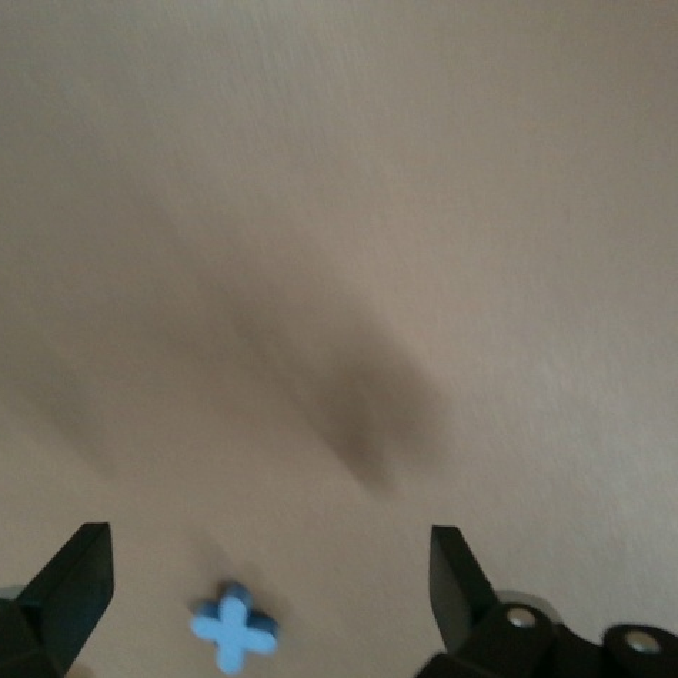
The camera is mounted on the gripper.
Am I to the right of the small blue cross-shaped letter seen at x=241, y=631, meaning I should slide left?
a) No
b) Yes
b)
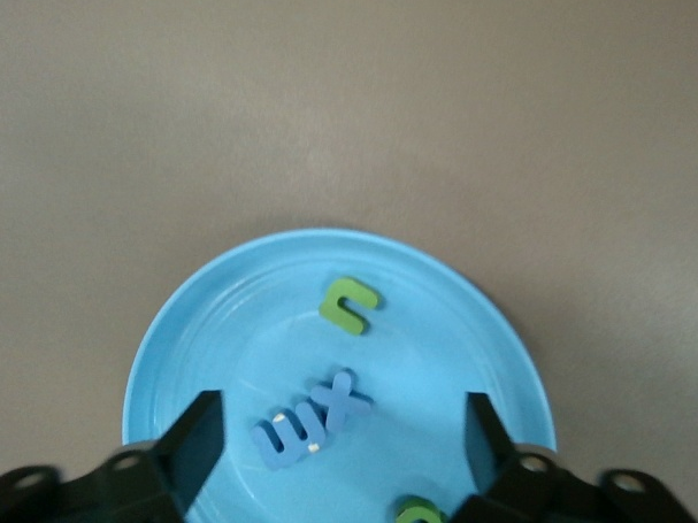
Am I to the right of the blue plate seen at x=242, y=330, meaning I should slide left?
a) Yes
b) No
a)
